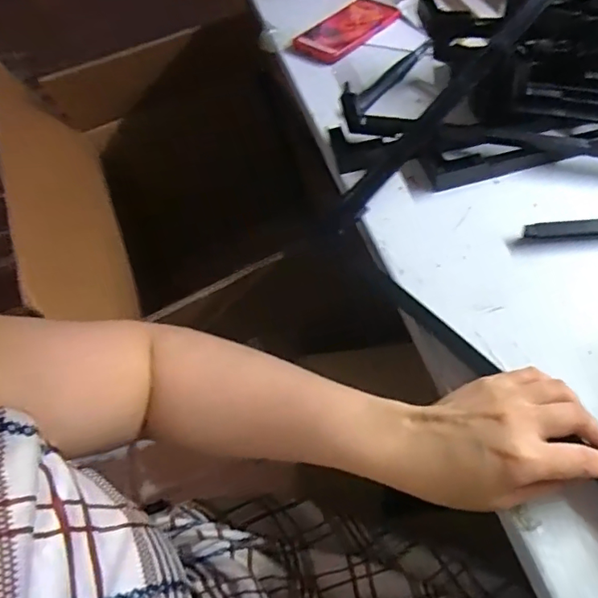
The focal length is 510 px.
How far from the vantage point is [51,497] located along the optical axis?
284mm

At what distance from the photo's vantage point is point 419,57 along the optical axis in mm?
624

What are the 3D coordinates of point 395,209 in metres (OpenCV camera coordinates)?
(0.098, -0.092, 0.496)

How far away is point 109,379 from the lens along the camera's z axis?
0.39 metres

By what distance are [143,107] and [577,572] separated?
114.0cm

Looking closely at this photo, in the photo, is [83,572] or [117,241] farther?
[117,241]

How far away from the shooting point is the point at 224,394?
1.278 ft

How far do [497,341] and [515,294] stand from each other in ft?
0.16

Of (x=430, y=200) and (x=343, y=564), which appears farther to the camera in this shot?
(x=343, y=564)

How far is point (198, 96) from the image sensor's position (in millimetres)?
1114

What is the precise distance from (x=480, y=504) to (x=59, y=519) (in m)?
0.23

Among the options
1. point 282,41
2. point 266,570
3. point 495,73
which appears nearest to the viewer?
point 495,73

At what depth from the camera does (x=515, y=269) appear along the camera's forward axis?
0.43m

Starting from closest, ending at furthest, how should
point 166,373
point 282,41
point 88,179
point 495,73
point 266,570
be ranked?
1. point 166,373
2. point 495,73
3. point 266,570
4. point 282,41
5. point 88,179

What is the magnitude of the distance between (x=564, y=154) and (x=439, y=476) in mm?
358

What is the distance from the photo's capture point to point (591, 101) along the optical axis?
465 millimetres

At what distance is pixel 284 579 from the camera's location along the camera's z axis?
529 mm

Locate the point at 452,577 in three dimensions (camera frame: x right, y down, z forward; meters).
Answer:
(0.161, 0.277, 0.543)

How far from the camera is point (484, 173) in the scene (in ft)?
1.60

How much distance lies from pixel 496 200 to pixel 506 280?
0.10 m

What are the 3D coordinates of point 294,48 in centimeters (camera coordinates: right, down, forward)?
(-0.6, -35.8, 69.0)

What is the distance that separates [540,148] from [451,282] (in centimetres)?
19.0

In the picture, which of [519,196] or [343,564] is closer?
[519,196]
